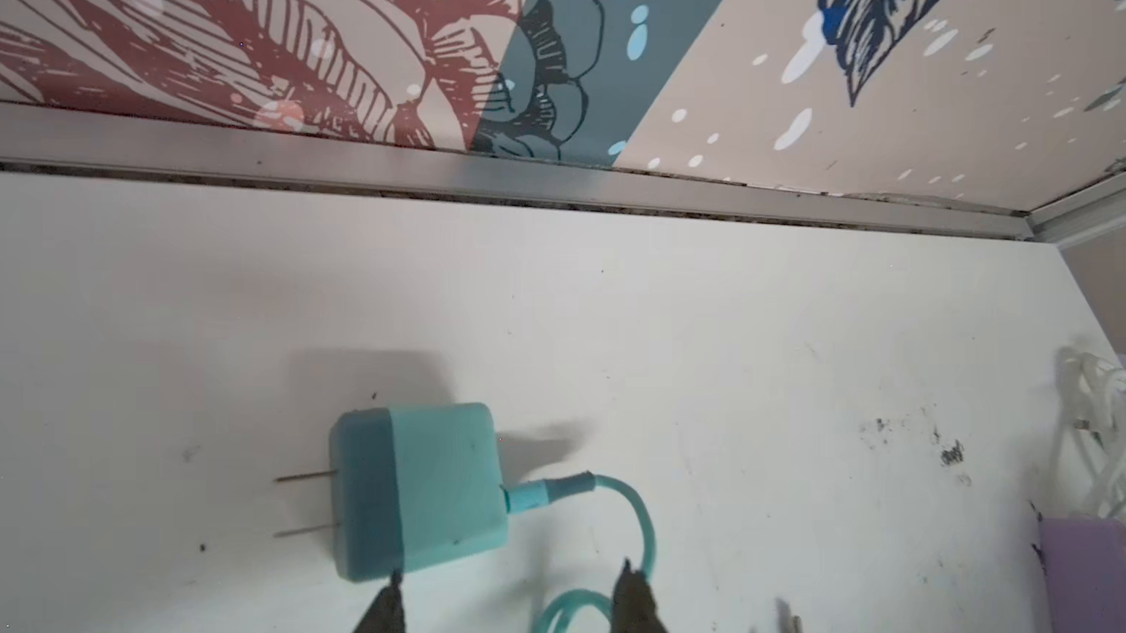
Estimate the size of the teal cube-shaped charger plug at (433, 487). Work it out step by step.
Real span: about 4.7 cm
Opposite edges: (333, 498), (502, 480)
Span in pixels = sqrt((502 - 333)^2 + (498 - 480)^2) = 170 px
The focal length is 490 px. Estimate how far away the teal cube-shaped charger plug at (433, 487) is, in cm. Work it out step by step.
Distance from the camera = focal length * real span / span in pixels = 490 * 4.7 / 170 = 13.5 cm
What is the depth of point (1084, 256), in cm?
51.0
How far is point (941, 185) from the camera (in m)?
0.415
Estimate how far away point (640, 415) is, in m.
0.206
